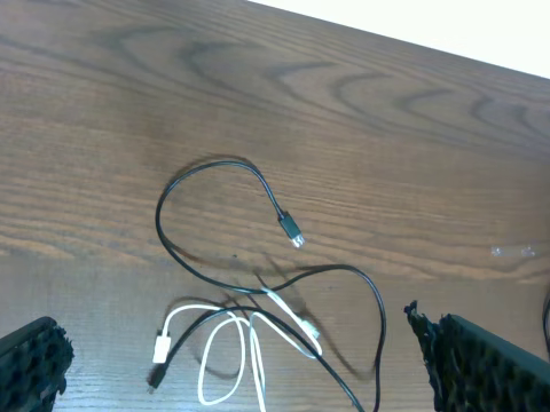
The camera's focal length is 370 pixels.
How far away from the viewer does pixel (141, 133) sit?
approximately 41 centimeters
Depth reading at pixel (478, 310)?
approximately 53 centimeters
What's the z-distance of pixel (275, 205) from the camera?
approximately 45 centimeters
Need depth of pixel (91, 137) from the camera.
approximately 39 centimeters
